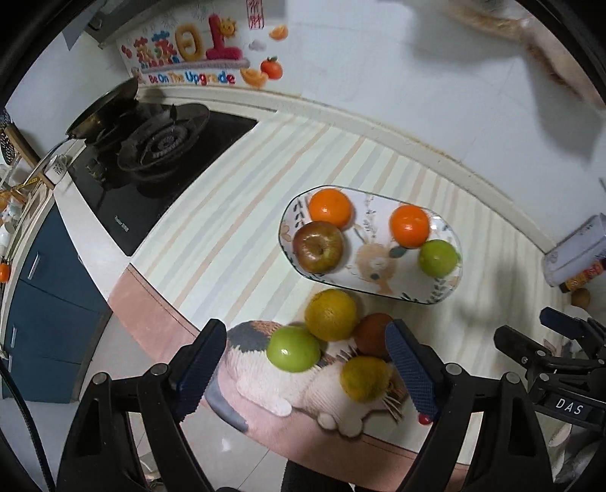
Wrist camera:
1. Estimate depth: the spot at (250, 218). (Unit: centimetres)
35.7 cm
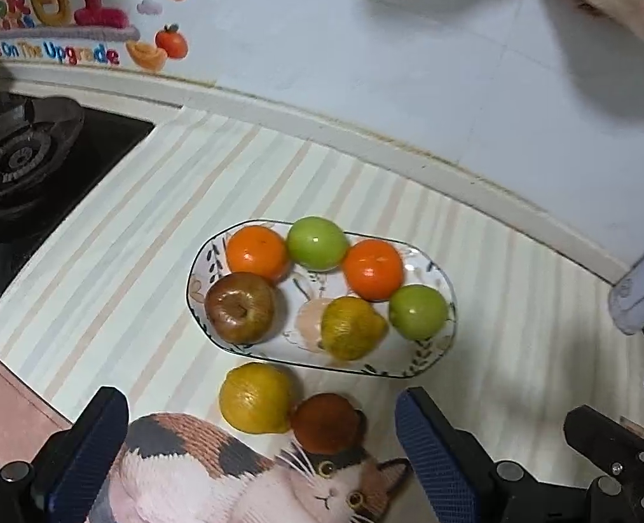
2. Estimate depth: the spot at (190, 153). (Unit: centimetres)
51.0 cm
